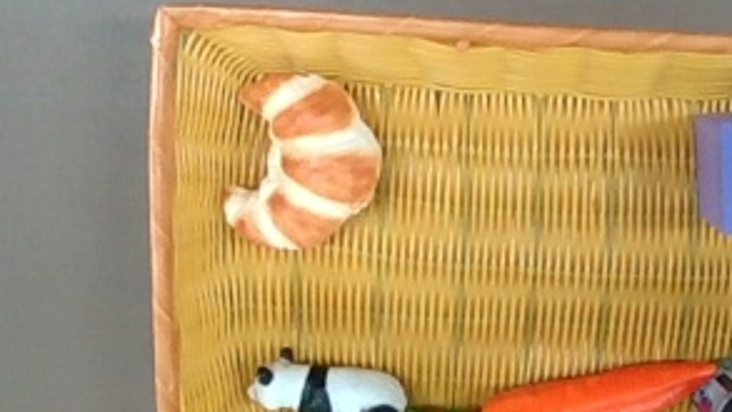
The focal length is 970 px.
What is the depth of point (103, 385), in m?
0.587
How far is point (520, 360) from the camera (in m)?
0.581
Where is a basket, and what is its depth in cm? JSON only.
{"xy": [533, 245], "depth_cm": 57.5}
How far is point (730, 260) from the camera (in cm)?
57.4
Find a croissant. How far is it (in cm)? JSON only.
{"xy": [323, 171], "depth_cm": 51.8}
